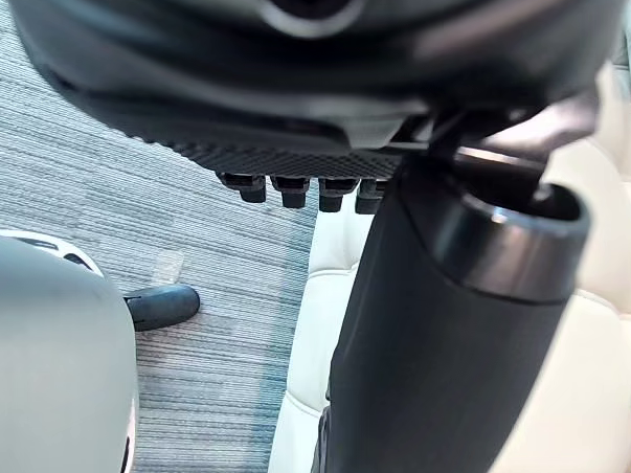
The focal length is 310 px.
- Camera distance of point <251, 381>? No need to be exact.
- I'd estimate 60 centimetres.
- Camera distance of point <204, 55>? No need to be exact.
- I'd estimate 4 centimetres.
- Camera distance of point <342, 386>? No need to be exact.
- I'd estimate 7 centimetres.
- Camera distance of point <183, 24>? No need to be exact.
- I'd estimate 4 centimetres.
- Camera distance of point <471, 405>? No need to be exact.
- I'd estimate 5 centimetres.
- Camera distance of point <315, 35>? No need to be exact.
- I'd estimate 4 centimetres.
